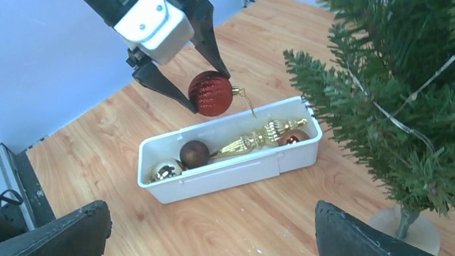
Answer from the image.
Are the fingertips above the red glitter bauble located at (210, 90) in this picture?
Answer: no
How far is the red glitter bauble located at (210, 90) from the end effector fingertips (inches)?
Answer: about 11.4in
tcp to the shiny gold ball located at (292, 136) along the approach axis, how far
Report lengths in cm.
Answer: about 27.1cm
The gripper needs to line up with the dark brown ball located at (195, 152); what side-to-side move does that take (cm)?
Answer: left by 3.8cm
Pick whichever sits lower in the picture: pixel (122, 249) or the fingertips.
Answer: pixel (122, 249)
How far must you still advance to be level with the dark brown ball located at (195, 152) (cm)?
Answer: about 27.6cm
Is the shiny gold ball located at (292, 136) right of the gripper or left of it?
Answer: right
